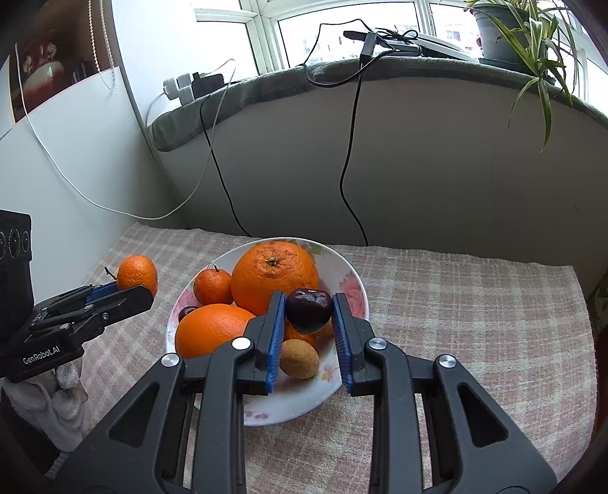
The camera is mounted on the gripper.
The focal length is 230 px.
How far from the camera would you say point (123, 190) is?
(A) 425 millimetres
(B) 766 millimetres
A
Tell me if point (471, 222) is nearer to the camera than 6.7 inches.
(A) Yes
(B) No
B
